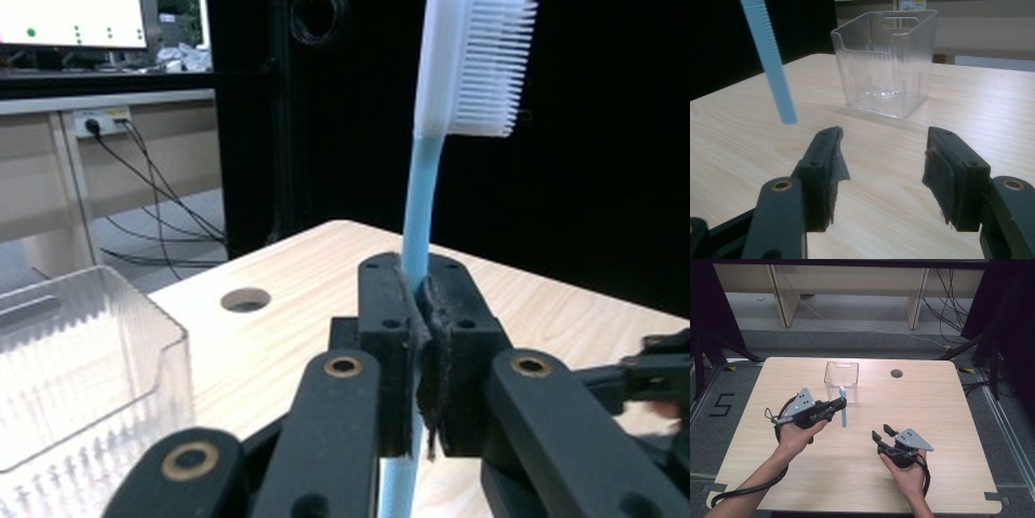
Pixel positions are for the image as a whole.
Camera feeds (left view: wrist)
* **the toothbrush @ 421,206 camera range (cm):** 9
* **point 430,389 camera depth (cm):** 9
* **measured depth of point 602,341 (cm):** 42
